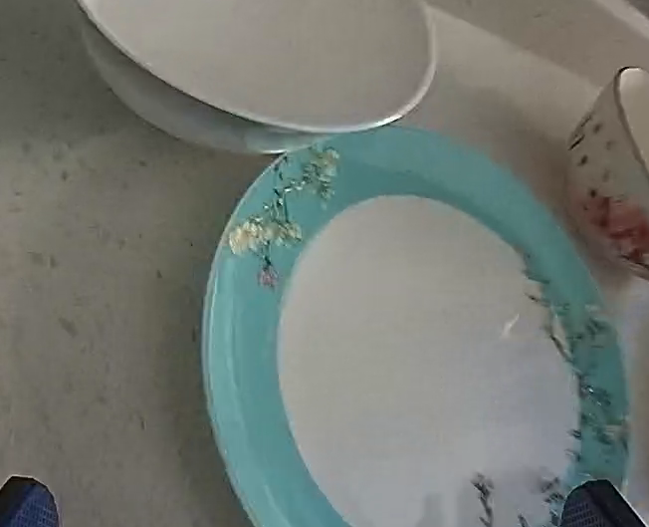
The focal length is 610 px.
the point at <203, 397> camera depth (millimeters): 162
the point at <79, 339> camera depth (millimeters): 151
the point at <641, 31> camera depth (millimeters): 286
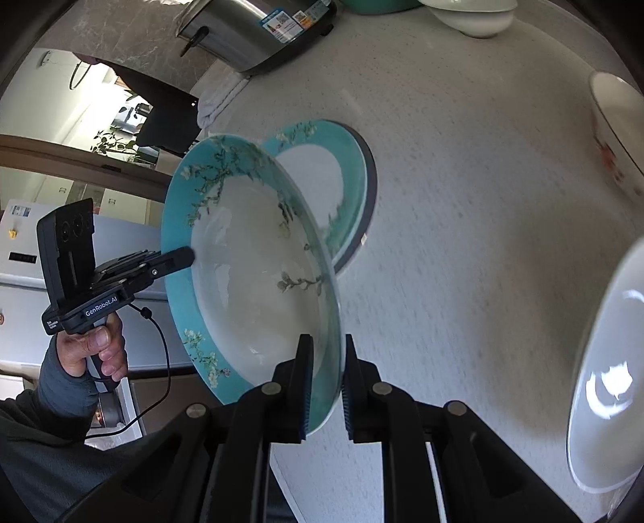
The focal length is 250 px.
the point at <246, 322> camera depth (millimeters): 185
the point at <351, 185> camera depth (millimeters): 212
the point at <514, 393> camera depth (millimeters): 127
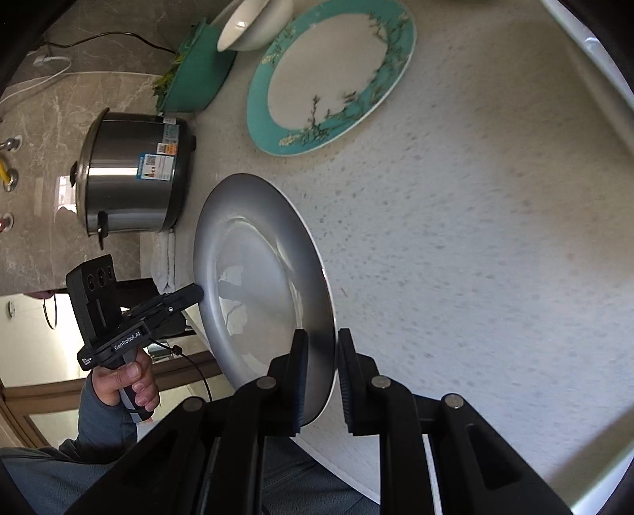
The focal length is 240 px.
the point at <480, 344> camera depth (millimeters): 108
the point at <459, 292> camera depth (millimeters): 115
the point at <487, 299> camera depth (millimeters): 105
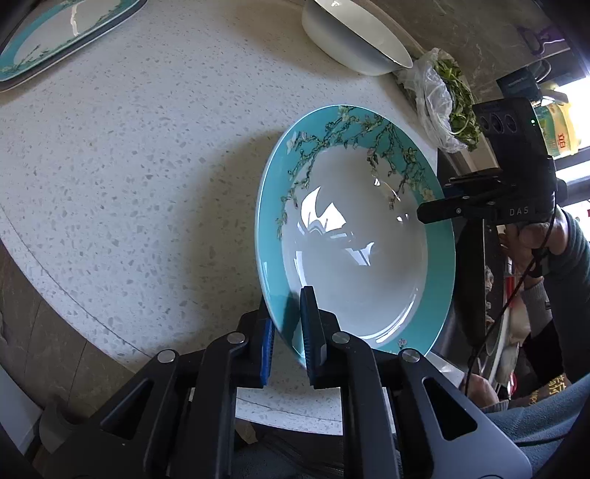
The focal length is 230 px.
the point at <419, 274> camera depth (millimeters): 190
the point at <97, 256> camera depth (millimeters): 111
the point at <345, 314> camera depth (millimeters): 158
